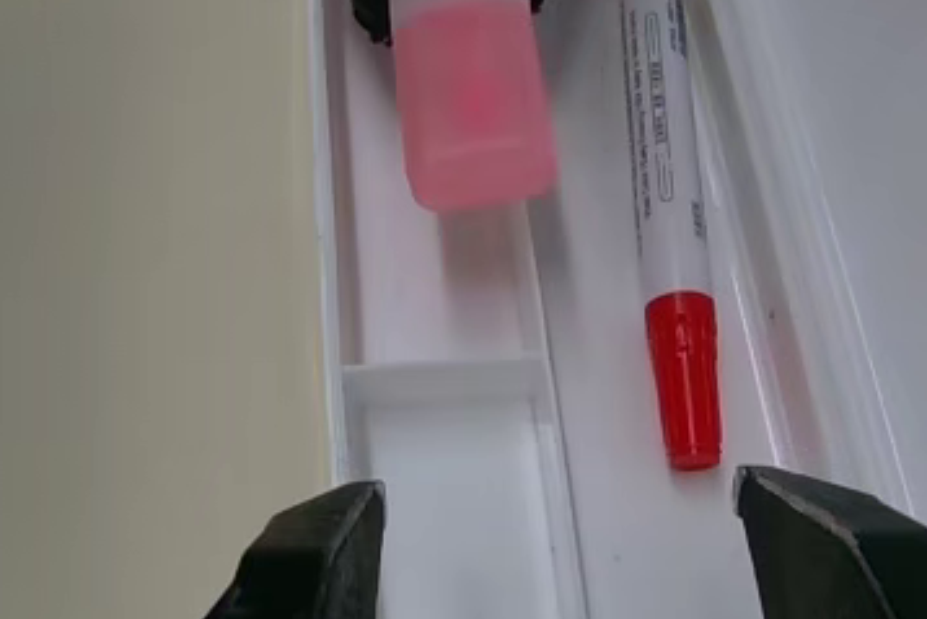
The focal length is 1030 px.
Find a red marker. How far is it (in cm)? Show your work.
Pixel: (671, 226)
Endpoints: (636, 200), (700, 193)
Span in the image = √((700 - 636)² + (200 - 193)²) = 64 px
True span ≈ 1.3 cm
Depth = focal length × true span / span in the image = 1030 × 1.3 / 64 = 20.9 cm
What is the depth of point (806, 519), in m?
0.087
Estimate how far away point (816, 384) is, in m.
0.193
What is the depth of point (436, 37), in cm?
18.1
